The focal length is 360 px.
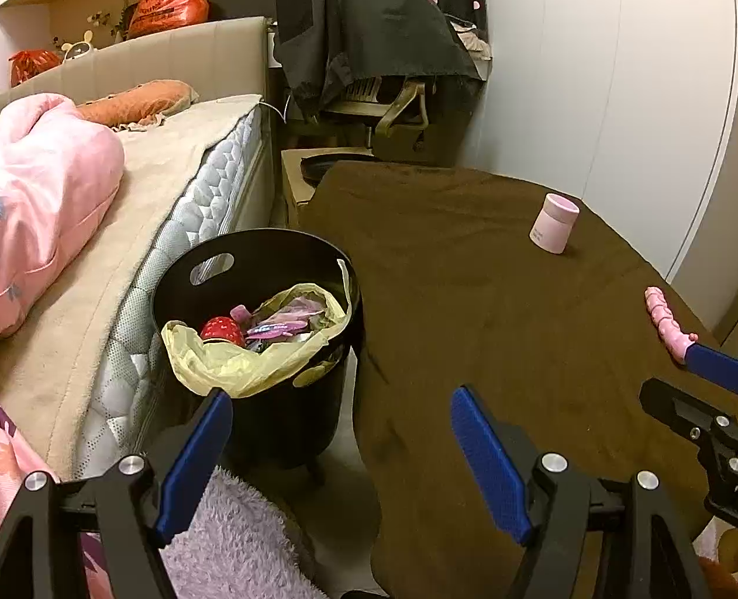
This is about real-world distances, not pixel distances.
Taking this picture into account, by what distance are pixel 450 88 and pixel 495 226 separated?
0.89 meters

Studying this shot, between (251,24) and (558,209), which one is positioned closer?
(558,209)

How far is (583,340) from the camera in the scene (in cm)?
30.5

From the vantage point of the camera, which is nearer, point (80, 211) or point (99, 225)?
point (80, 211)

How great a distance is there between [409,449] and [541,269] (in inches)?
11.30

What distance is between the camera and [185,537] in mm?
176

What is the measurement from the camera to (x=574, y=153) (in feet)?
2.89

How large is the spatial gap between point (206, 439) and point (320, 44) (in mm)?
1207

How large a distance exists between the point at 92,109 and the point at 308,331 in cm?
121.9

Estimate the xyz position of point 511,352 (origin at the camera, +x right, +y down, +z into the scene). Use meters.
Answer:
(0.119, 0.043, 0.280)

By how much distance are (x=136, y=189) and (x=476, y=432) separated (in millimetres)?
583

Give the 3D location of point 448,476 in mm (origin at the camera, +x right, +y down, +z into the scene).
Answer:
(50, 107, 196)

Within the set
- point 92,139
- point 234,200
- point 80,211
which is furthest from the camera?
point 234,200

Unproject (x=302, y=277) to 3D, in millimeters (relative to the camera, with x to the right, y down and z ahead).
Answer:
(-82, -27, 441)

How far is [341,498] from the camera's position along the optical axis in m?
0.61

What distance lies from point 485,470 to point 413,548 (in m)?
0.13

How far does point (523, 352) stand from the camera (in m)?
0.28

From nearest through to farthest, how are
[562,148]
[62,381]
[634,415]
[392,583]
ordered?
[392,583] → [62,381] → [634,415] → [562,148]

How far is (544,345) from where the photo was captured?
29.1 centimetres

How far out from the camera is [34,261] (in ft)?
0.76

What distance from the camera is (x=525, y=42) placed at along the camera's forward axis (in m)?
0.96

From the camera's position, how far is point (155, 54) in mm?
961
